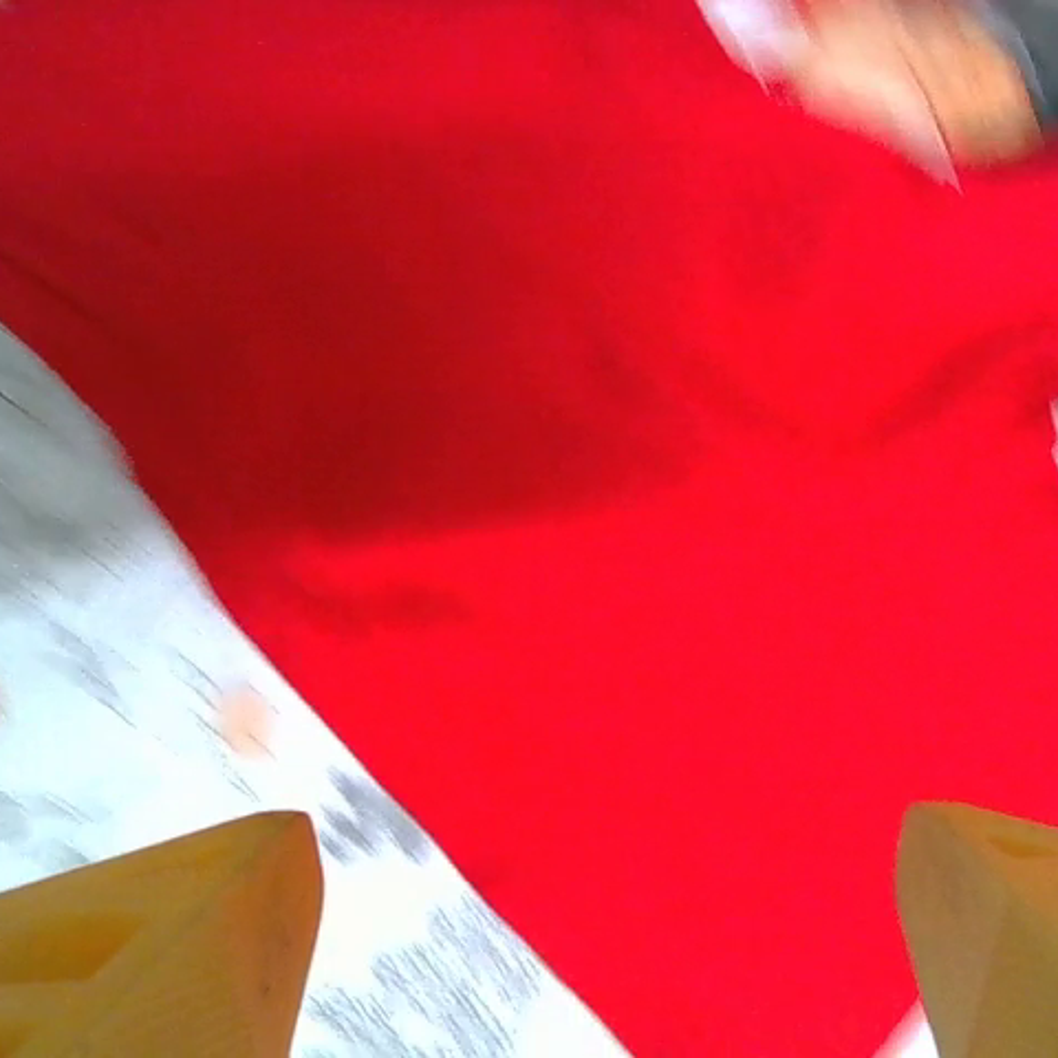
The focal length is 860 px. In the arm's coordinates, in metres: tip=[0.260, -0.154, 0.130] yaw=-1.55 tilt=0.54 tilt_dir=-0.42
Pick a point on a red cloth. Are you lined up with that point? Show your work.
Red cloth: at (580, 406)
Going straight down, the gripper lands at: (486, 693)
Error right in the picture ≈ 0.022 m
Error up in the picture ≈ 0.068 m
Picture right, in the arm's axes = (cos(yaw), sin(yaw)) = (cos(-1.55), sin(-1.55)) = (0.021, -1.000)
Picture up, in the arm's axes = (-sin(yaw), cos(yaw)) = (1.000, 0.021)
Move = error right × picture right + error up × picture up = 0.022 × (0.021, -1.000) + 0.068 × (1.000, 0.021) = (0.068, -0.021) m
New position = tip + move = (0.260, -0.154) + (0.068, -0.021) = (0.328, -0.175) m
Length of the move = √(0.068² + (-0.021)²) = 0.071 m
Lined up (within 0.02 m)? 0.071 ≥ 0.02, so no
